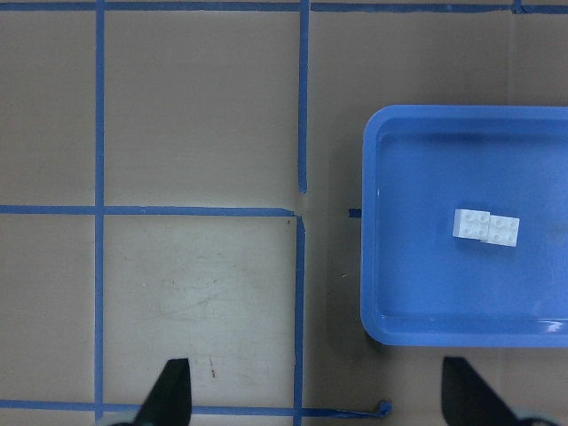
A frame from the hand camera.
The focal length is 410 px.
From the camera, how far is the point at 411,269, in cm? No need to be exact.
48 cm
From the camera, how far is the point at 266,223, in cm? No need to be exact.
49 cm
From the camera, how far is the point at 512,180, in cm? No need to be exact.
48 cm
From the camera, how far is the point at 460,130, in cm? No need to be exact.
48 cm
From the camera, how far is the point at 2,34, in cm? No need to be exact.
49 cm
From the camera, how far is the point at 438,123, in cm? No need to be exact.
47 cm
